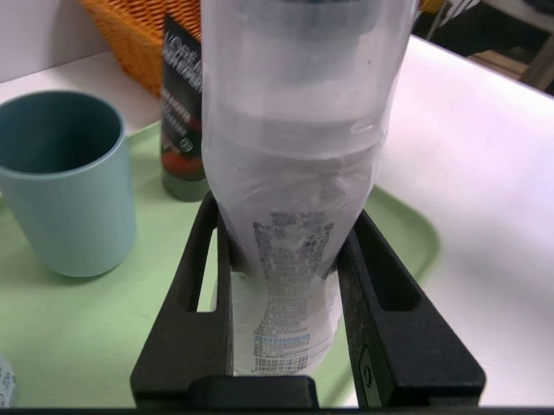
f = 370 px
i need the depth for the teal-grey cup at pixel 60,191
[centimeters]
17.2 cm
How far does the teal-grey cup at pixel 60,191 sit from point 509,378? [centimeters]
29.9 cm
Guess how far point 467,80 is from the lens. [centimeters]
55.6 cm
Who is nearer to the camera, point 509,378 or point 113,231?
Point 113,231
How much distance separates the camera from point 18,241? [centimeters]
25.1 cm
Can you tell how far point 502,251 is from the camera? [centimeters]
33.6 cm
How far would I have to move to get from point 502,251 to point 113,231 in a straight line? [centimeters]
31.8 cm
